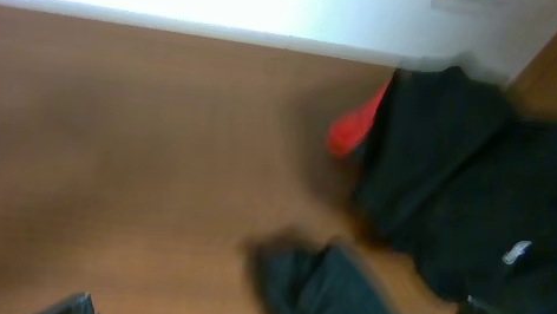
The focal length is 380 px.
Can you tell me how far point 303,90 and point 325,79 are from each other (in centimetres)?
5.0

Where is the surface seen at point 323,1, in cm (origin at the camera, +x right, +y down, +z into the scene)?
(7.6, -26.0, 65.5)

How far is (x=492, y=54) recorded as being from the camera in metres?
0.744

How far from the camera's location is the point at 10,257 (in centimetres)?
37.9

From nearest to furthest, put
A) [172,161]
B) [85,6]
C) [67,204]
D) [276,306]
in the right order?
[276,306]
[67,204]
[172,161]
[85,6]

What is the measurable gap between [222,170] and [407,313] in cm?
27.9

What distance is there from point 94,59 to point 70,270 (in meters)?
0.333

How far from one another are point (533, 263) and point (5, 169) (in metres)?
0.599

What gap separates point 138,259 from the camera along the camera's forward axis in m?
0.403

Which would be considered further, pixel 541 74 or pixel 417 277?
pixel 541 74

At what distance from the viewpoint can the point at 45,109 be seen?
503mm

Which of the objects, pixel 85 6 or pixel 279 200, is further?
pixel 85 6

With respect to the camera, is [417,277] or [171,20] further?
[171,20]

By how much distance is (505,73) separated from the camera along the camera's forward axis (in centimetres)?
78.1

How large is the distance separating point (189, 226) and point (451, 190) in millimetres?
288

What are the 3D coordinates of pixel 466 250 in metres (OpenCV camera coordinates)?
(0.200, 0.100, 0.401)

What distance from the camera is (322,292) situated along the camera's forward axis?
1.125ft

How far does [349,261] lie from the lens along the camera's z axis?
14.10 inches

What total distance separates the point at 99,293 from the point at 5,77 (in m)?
0.348

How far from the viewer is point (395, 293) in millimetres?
434

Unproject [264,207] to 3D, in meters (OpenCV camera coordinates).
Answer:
(-0.017, 0.063, 0.474)

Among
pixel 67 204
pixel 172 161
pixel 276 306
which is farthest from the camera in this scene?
pixel 172 161

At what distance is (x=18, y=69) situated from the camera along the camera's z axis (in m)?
0.537
